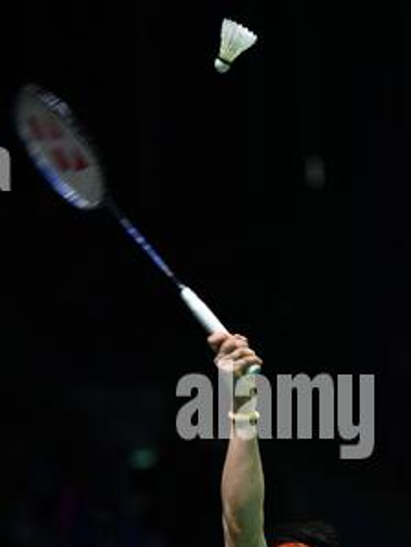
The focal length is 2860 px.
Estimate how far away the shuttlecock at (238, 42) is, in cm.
762.1
